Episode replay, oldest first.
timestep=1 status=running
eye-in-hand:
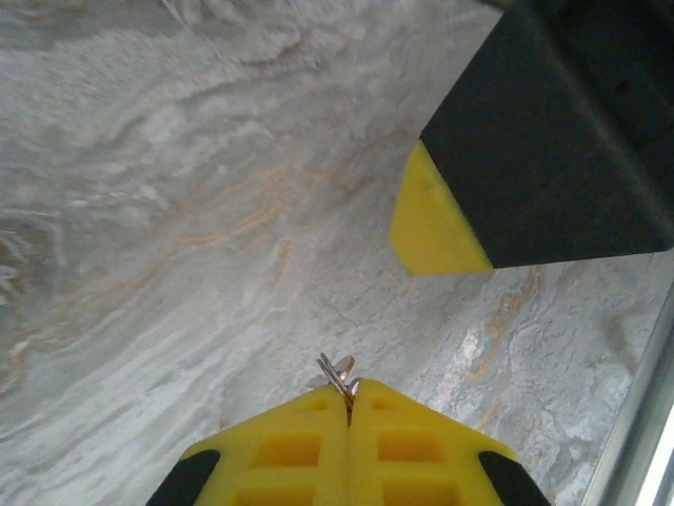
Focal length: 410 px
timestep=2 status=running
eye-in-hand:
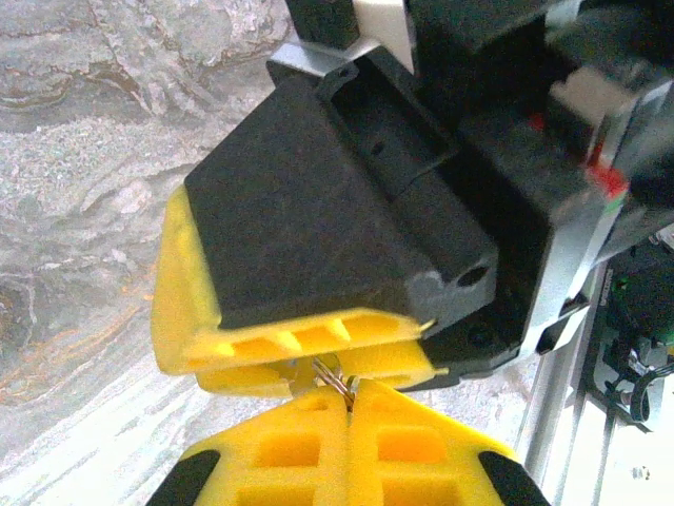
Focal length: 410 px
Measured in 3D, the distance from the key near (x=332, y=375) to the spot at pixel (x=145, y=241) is 18.0cm.
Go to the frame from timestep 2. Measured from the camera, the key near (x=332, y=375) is 9.6cm away.
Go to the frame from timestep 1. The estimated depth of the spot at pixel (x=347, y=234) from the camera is 21.6cm.
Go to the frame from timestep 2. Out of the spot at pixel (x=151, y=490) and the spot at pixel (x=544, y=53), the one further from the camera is the spot at pixel (x=151, y=490).
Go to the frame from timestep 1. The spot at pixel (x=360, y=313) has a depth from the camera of 20.8cm.
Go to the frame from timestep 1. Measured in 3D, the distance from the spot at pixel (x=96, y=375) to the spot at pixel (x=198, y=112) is 13.5cm.
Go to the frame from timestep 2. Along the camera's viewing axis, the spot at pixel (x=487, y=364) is 9.5cm out.
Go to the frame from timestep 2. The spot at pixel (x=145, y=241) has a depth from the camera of 23.4cm.
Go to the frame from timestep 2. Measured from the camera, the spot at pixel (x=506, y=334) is 9.2cm away.
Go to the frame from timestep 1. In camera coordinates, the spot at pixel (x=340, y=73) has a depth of 23.8cm.
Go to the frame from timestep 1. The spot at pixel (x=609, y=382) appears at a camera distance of 22.9cm.
